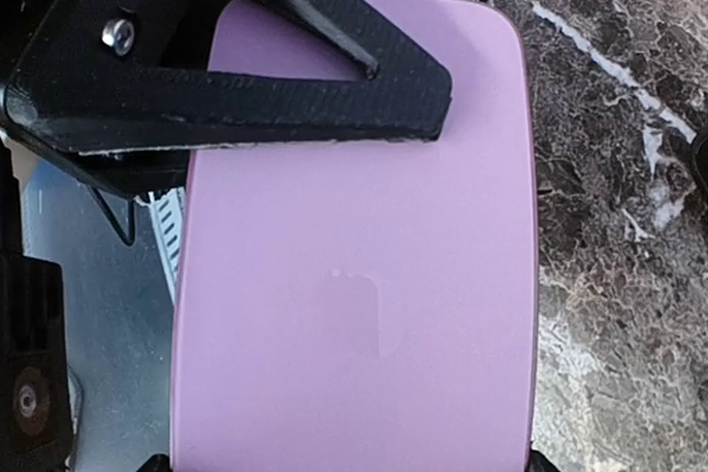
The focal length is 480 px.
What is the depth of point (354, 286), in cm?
8.7
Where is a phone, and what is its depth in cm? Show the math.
Position in the image: (352, 357)
Edges: (180, 283), (536, 283)
Size in the image = 536 - 180 = 356 px
True size ≈ 6.9 cm
Distance = focal length · true size / size in the image = 480 · 6.9 / 356 = 9.3 cm
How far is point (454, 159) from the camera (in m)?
0.091
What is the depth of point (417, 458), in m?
0.082
